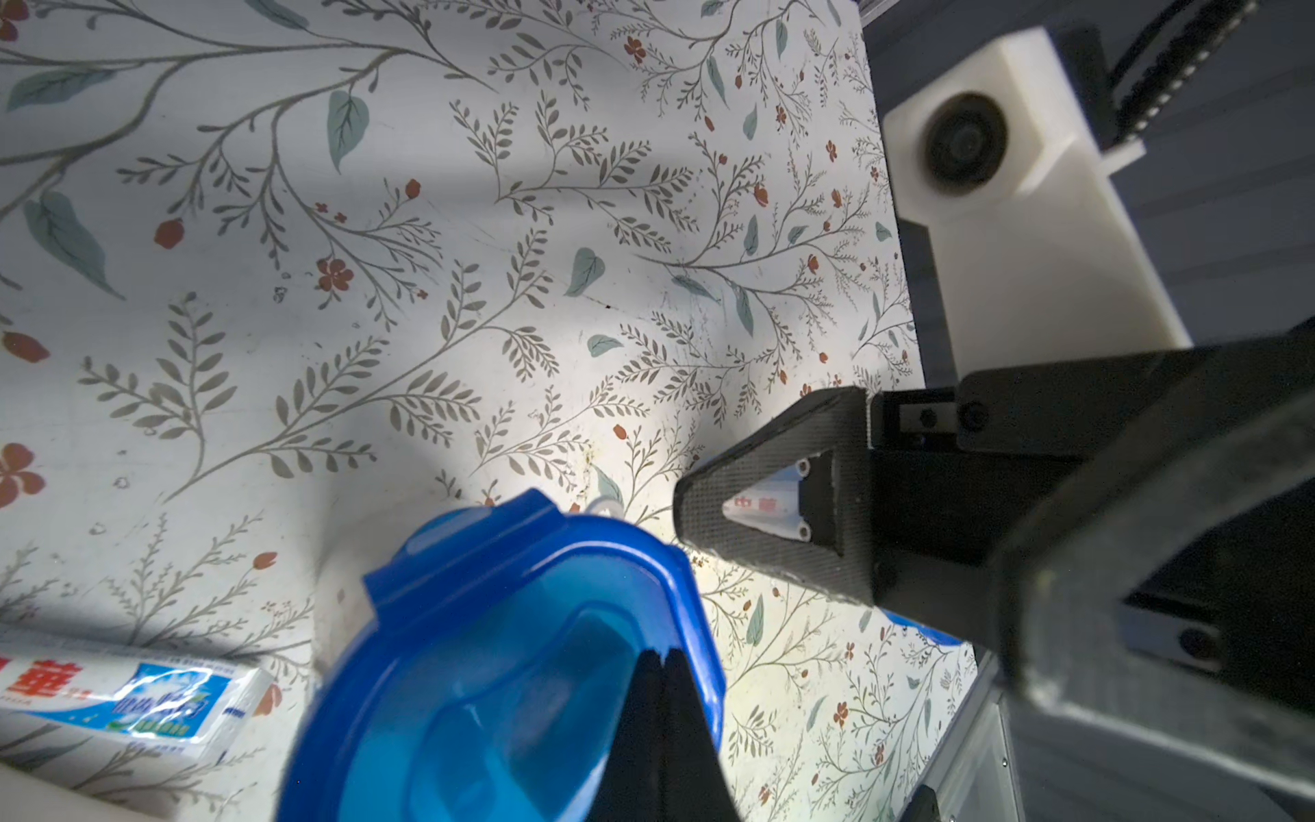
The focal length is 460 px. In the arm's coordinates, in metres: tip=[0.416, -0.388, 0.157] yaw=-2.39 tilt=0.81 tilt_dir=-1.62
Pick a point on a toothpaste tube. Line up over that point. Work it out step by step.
Toothpaste tube: pixel (166, 703)
Spot straight below the gripper: (463, 546)
Offset right in the image ≈ -0.094 m
Offset up in the image ≈ -0.034 m
Image right, in the arm's axes = (cos(yaw), sin(yaw)) = (cos(-2.39), sin(-2.39)) = (-0.731, -0.683)
Image up, in the arm's axes = (-sin(yaw), cos(yaw)) = (0.683, -0.731)
Move = offset right * image right + offset up * image up = -0.094 * (-0.731, -0.683) + (-0.034) * (0.683, -0.731) = (0.045, 0.089) m
Goal = tip + move = (0.416, -0.388) + (0.045, 0.089) = (0.461, -0.299) m
Distance to move = sqrt(0.045^2 + 0.089^2) = 0.100 m
Lined up to begin with (within 0.02 m)? 0.100 >= 0.02, so no
